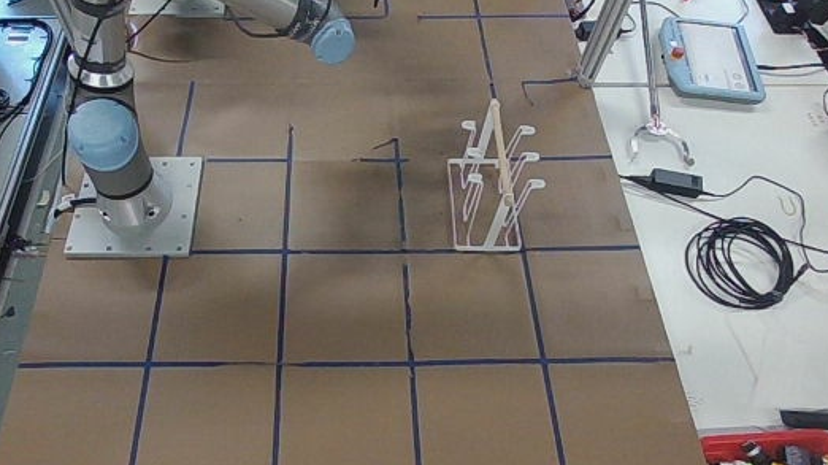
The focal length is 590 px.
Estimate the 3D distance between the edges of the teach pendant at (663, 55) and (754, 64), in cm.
22.6
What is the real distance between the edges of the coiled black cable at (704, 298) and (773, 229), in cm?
23.8
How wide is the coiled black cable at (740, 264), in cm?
20.2
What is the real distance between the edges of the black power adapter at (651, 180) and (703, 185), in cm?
11.9
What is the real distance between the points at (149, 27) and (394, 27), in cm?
62.1
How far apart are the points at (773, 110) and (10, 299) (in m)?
2.368
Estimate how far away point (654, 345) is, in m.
1.068
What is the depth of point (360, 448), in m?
0.987
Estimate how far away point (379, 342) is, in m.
1.081
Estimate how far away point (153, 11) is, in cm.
152.4
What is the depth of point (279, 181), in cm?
126.8
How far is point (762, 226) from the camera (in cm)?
126.3
